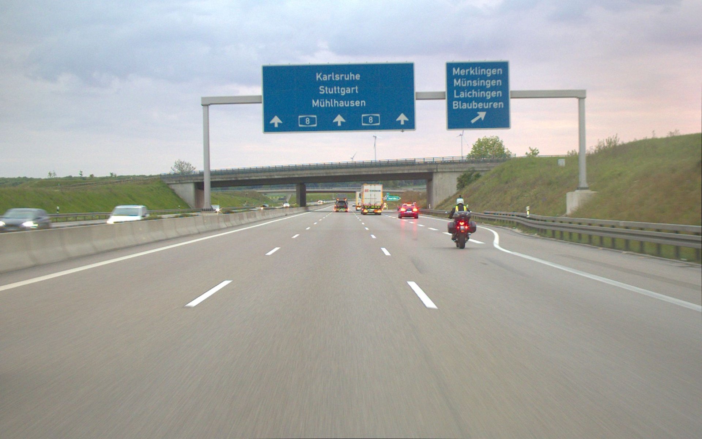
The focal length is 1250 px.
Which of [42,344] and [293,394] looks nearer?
[293,394]

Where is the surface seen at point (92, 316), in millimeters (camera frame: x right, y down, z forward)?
(-3355, 1316, 16408)

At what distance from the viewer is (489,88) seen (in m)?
74.5

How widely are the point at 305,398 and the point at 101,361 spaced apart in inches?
116

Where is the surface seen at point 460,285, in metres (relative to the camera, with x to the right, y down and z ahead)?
(2.03, 1.28, 22.80)

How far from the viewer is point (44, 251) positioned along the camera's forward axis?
2875 cm

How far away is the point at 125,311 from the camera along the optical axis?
1689 centimetres

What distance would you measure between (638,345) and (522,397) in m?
3.97

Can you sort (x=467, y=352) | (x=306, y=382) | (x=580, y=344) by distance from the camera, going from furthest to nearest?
(x=580, y=344), (x=467, y=352), (x=306, y=382)

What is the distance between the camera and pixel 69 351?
1258cm

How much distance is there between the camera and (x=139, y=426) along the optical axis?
27.8 ft

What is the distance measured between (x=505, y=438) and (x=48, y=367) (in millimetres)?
5006

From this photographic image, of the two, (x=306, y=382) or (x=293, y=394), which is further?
(x=306, y=382)

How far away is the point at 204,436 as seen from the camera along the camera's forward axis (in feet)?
26.5

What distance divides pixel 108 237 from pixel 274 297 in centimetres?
1759

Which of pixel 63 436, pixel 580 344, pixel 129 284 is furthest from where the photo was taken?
pixel 129 284

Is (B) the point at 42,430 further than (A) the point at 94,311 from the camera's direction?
No

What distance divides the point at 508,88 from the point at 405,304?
5743cm

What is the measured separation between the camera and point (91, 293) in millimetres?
20021

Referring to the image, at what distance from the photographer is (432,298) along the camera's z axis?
1953cm

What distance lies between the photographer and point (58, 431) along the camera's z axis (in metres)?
8.21

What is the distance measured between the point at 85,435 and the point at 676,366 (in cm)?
600

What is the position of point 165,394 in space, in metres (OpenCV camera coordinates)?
(-1.47, 1.42, 10.00)
